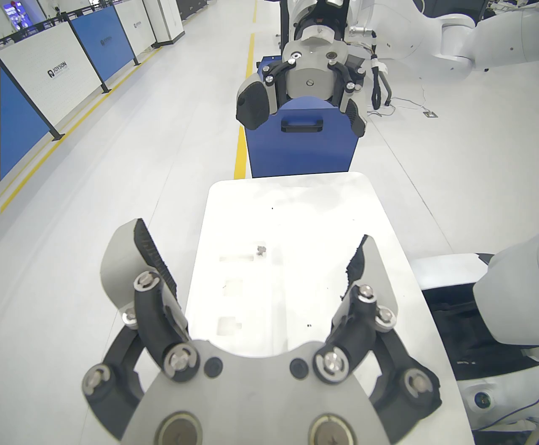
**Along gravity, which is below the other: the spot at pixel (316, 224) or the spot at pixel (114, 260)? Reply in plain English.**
The spot at pixel (316, 224) is lower.

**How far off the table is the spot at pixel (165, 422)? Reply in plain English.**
It's 45.4 cm up.

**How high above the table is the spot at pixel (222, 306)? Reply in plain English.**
It's 2.7 cm up.

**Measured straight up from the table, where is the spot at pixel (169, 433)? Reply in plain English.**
It's 45.4 cm up.

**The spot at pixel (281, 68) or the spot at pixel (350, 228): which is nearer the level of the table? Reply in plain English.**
It's the spot at pixel (350, 228).

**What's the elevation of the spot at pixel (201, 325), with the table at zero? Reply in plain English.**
It's 3.1 cm up.

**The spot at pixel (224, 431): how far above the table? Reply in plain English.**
It's 45.3 cm up.

